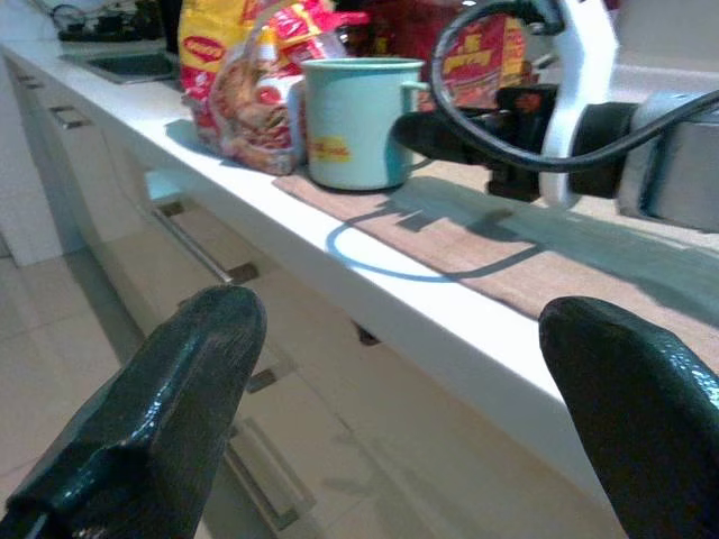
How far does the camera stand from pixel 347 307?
10.15 inches

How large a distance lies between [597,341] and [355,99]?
0.235 m

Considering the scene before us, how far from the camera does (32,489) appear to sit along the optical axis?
0.169 feet

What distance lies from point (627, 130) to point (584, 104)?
0.023m

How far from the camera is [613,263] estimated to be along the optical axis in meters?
0.241

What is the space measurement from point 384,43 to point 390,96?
0.187 meters

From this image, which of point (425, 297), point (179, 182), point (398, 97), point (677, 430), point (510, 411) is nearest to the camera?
point (677, 430)

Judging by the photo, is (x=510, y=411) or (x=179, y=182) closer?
(x=510, y=411)

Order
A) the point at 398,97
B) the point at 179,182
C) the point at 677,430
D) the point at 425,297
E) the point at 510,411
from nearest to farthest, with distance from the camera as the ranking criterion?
the point at 677,430 → the point at 510,411 → the point at 425,297 → the point at 398,97 → the point at 179,182

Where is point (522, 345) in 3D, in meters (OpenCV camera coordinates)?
(0.064, 0.031, 0.186)

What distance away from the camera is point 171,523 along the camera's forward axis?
6.5cm

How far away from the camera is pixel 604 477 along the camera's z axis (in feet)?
0.265

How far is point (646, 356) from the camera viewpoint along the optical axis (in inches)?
2.77

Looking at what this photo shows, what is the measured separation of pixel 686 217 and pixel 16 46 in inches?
57.68

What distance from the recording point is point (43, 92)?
0.908 m

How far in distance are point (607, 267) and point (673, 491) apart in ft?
0.636

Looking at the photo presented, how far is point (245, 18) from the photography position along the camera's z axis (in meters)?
0.340

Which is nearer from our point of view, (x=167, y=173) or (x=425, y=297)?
(x=425, y=297)

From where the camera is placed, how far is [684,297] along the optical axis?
214 mm

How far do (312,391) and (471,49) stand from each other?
0.356m

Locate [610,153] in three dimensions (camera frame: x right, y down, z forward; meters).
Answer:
(0.101, -0.048, 0.188)

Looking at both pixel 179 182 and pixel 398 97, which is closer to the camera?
pixel 398 97

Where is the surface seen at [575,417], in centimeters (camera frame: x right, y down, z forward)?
(4.1, 2.9, 8.9)
